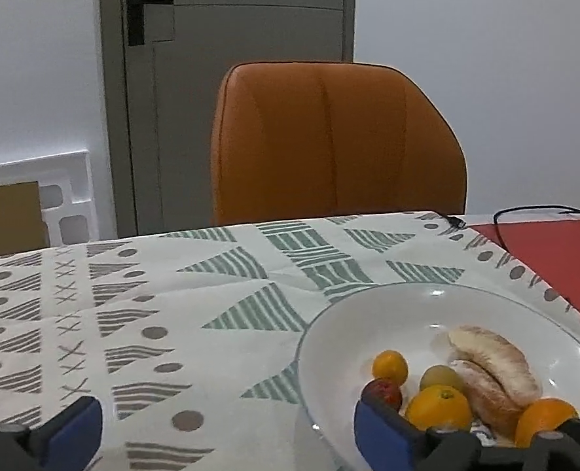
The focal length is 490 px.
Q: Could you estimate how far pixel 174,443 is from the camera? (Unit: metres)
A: 0.24 m.
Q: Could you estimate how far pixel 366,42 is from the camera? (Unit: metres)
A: 1.63 m.
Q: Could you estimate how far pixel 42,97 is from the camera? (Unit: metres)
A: 1.40 m.
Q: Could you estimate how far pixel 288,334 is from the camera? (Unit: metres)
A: 0.34 m.
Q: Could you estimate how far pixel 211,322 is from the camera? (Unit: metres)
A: 0.35 m.
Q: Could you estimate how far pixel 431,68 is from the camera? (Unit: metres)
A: 1.33 m.
